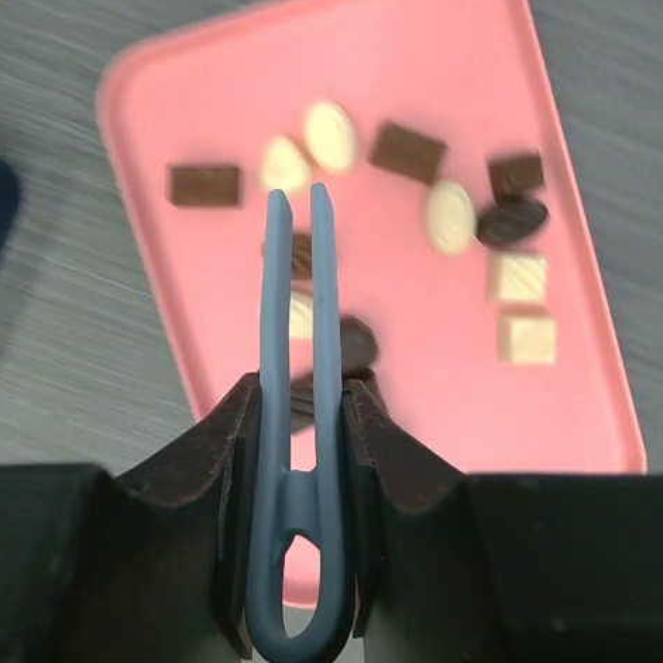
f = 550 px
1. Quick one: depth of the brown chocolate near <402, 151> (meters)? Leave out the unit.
0.273
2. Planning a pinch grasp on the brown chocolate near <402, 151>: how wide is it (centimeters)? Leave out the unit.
2.1
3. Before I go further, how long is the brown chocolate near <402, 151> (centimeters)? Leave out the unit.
3.3
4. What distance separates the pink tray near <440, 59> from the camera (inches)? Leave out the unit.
11.1
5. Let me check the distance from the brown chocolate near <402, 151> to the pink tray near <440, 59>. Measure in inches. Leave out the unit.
2.2
